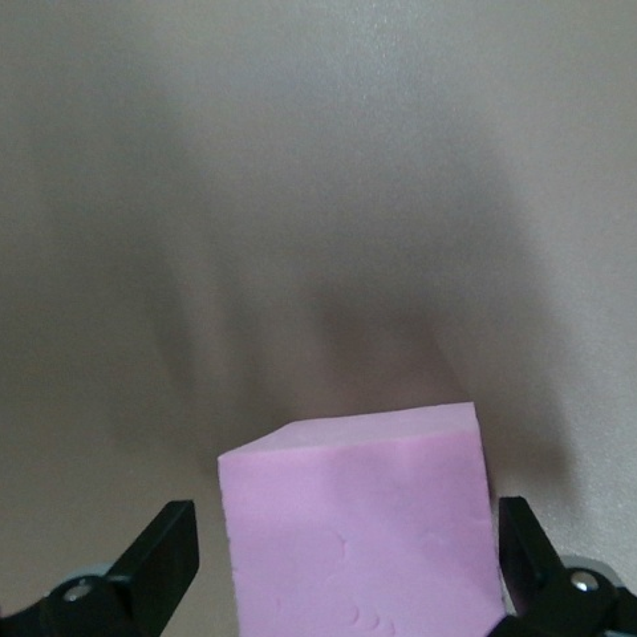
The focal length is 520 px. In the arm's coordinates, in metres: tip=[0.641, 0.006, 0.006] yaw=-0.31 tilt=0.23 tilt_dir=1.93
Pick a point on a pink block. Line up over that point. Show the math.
Pink block: pixel (360, 514)
Spot straight below the gripper: (349, 507)
Offset right in the image ~ 0.014 m
Offset up in the image ~ 0.015 m
Image right, in the arm's axes = (cos(yaw), sin(yaw)) = (cos(-0.31), sin(-0.31)) = (0.952, -0.305)
Image up, in the arm's axes = (-sin(yaw), cos(yaw)) = (0.305, 0.952)
Move = offset right * image right + offset up * image up = 0.014 * (0.952, -0.305) + 0.015 * (0.305, 0.952) = (0.018, 0.010) m
Goal = tip + move = (0.641, 0.006) + (0.018, 0.010) = (0.659, 0.016) m
Distance to move = sqrt(0.018**2 + 0.010**2) = 0.021 m
Already lined up (within 0.02 m)? 0.021 >= 0.02, so no
